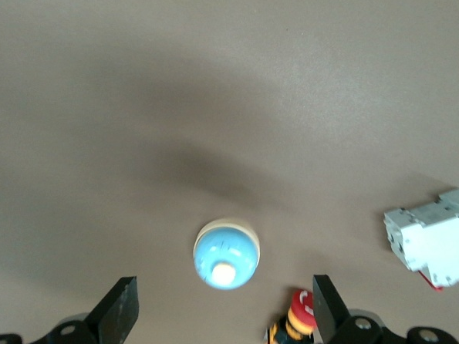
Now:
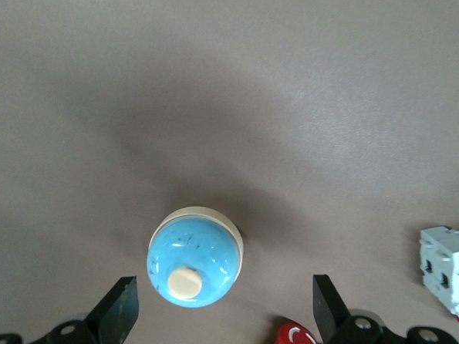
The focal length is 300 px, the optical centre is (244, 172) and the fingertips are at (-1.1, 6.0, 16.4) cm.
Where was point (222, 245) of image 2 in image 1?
[245, 244]
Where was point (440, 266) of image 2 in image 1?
[396, 238]
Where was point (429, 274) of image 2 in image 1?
[393, 243]
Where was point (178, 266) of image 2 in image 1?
[217, 263]
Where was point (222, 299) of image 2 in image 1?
[249, 281]
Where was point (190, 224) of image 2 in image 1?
[221, 233]
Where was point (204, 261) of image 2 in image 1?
[234, 258]
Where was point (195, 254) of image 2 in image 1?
[227, 253]
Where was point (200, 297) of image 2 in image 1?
[234, 282]
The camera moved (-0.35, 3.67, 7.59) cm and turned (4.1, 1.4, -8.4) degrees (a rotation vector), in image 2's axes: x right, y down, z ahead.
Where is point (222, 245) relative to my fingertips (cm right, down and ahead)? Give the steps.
Match in image 1: (245, 244)
Lens distortion: small
Without the rotation = (245, 244) rotated by (-4.1, -1.4, 8.4) degrees = (225, 266)
Parallax in y = 266 - 245 = 21 px
Pixels from centre = 266 - 172 = 94 px
Depth = (focal length * move down - pixels from centre * move ahead) / parallax = (300 * 3.67 - 94 * 7.59) / 21 = (1101 - 713.46) / 21 = 387.54 / 21 = 18.5 cm
Right of the camera = (x - centre x) * depth / focal length = (222 - 244) * 18.5 / 300 = -1.4 cm
Down from the camera = (y - centre y) * depth / focal length = (245 - 172) * 18.5 / 300 = 4.5 cm
Offset = (right, down, depth) - fingertips = (-1.4, 4.5, 18.5) - (-1.1, 6.0, 16.4) = (-0.3, -1.5, 2.1) cm
If I closed now, would that point be between the fingertips? no
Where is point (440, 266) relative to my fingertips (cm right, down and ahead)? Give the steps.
Match in image 1: (396, 238)
Lens distortion: small
Without the rotation = (396, 238) rotated by (-4.1, -1.4, 8.4) degrees = (377, 281)
Parallax in x = 377 - 440 = -63 px
Pixels from centre = 377 - 244 = 133 px
Depth = (focal length * move right - pixels from centre * move ahead) / parallax = (300 * (-0.35) - 133 * 7.59) / (-63) = (-105 - 1009.47) / (-63) = -1114.47 / (-63) = 17.7 cm
Right of the camera ≈ 11.7 cm
Down from the camera ≈ 5.7 cm
Offset = (right, down, depth) - fingertips = (11.7, 5.7, 17.7) - (-1.1, 6.0, 16.4) = (12.8, -0.3, 1.3) cm
If I closed now, would that point be between the fingertips? no
